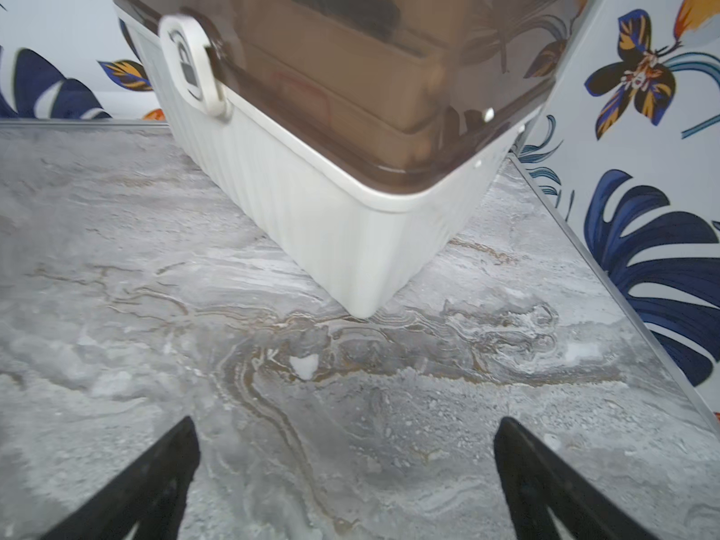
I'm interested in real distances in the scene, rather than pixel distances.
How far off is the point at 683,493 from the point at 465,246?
224 millimetres

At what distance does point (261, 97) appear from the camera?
16.3 cm

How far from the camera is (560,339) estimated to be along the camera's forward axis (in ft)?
0.90

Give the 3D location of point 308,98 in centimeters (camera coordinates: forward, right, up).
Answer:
(14.3, -2.5, 7.7)

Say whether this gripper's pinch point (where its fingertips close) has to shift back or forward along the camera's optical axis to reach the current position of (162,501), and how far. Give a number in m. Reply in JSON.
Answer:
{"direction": "back", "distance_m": 0.018}

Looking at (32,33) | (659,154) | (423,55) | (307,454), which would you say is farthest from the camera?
(32,33)

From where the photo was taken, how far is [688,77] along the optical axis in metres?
0.27

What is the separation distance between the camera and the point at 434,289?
0.28m

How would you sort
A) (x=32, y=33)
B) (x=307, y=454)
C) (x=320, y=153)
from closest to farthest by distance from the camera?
1. (x=320, y=153)
2. (x=307, y=454)
3. (x=32, y=33)

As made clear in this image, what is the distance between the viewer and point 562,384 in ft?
0.81

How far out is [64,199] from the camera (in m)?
0.29

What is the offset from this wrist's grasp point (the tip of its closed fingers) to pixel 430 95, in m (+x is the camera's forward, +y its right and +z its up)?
(0.022, 0.030, 0.113)

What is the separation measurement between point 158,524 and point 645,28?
0.49 metres

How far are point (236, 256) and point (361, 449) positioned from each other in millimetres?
185

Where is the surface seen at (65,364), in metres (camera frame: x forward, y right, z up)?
(0.205, -0.207, -0.062)

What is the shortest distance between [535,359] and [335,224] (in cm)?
20.1

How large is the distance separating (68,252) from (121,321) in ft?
0.31

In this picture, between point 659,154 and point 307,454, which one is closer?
point 307,454

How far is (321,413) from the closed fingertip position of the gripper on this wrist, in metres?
0.12

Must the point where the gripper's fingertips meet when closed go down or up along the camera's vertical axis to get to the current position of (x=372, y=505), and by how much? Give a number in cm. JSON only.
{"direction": "down", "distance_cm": 8.1}

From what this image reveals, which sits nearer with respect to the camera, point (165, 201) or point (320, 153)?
point (320, 153)

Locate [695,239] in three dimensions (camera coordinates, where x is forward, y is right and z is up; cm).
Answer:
(27.7, 29.5, 2.5)

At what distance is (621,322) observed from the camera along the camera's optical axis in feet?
0.96

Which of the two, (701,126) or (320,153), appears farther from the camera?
(701,126)

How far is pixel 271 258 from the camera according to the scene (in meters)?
0.28

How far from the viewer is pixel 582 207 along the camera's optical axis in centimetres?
38.4

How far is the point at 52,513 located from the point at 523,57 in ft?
1.13
